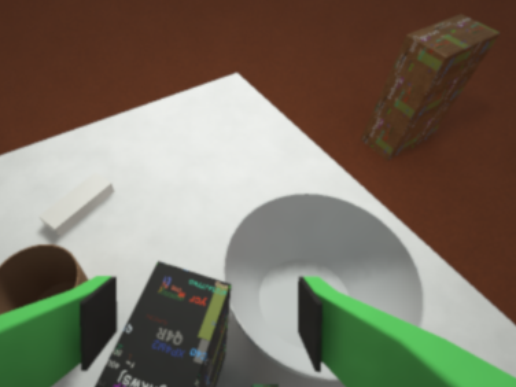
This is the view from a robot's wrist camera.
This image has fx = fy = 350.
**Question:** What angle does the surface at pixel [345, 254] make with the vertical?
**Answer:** 39 deg

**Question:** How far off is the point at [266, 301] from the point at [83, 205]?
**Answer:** 220 mm

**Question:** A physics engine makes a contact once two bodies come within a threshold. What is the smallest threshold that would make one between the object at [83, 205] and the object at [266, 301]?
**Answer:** 172 mm

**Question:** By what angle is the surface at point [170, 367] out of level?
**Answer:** 0 deg

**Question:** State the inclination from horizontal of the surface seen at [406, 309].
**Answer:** 74 deg

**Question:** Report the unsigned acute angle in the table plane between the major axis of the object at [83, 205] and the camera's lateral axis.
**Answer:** 57 deg

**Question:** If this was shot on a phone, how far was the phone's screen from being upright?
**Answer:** 51 deg

